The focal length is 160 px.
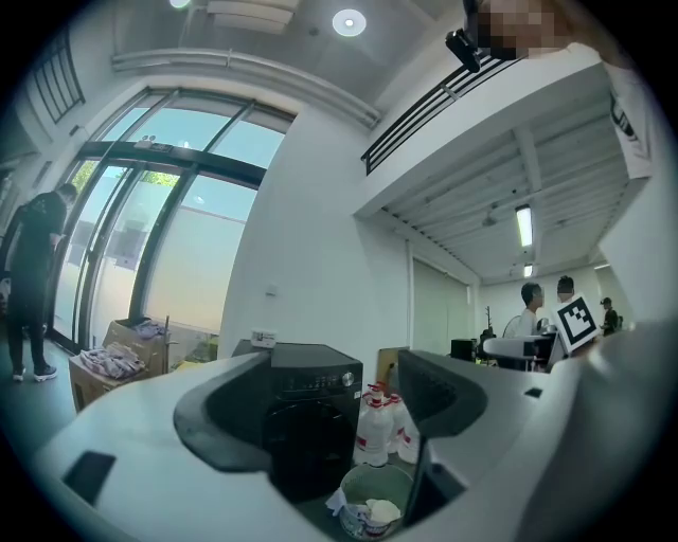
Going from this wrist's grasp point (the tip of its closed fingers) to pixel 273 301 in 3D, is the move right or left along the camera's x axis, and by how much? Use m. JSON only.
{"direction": "left", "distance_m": 0.591}

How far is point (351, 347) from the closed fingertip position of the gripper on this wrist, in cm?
176.2

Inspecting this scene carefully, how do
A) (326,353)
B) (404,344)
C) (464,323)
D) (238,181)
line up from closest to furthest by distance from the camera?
(326,353) < (238,181) < (404,344) < (464,323)

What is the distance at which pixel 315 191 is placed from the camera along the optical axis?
1.841 meters

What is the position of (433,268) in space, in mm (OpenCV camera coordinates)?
(2075, -117, 3135)

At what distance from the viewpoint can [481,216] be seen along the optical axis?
6.269ft

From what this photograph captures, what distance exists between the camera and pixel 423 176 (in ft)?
4.323

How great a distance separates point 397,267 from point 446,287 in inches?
77.36

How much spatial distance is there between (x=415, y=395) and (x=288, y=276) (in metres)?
1.528

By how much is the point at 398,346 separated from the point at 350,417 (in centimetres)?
166.9

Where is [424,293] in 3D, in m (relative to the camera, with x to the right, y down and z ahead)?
(1.633, 0.378, 2.777)

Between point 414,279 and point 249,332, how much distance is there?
8.584 ft

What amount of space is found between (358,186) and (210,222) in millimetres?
1967

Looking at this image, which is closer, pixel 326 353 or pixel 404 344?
pixel 326 353

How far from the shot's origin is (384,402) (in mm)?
1001

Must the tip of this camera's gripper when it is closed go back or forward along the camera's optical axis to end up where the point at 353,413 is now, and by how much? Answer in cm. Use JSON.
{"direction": "forward", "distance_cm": 51.8}

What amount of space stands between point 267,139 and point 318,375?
10.535ft

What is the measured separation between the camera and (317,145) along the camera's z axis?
2.028m

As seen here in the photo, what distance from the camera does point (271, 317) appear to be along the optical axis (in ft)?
4.443

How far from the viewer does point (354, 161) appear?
7.718 feet

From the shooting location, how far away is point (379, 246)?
2208 millimetres

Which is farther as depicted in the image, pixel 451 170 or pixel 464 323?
pixel 464 323

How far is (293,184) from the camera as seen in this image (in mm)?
1714

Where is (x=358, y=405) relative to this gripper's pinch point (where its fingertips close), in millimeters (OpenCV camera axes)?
(96, 601, 541)

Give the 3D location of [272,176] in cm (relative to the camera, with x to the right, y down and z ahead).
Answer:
(-74.6, -112.8, 159.8)

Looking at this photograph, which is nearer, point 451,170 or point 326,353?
point 326,353

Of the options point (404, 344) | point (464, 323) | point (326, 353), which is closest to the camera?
point (326, 353)
